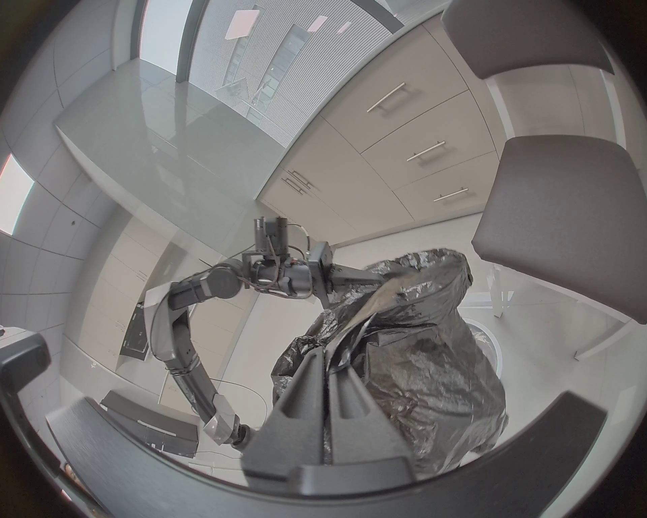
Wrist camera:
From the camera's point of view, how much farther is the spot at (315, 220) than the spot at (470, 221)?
48 cm.

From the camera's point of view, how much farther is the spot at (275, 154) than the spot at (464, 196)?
69 cm.

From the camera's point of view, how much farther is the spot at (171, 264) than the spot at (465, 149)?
171 cm.

